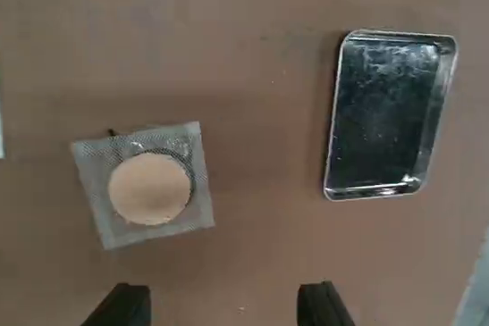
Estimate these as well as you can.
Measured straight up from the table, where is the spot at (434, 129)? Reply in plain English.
Its height is 16 millimetres.
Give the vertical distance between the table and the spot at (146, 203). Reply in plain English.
Its height is 128 millimetres.
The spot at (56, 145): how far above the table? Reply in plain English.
It's 0 millimetres up.
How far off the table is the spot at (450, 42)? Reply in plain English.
It's 18 millimetres up.
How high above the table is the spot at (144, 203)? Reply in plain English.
Its height is 128 millimetres.
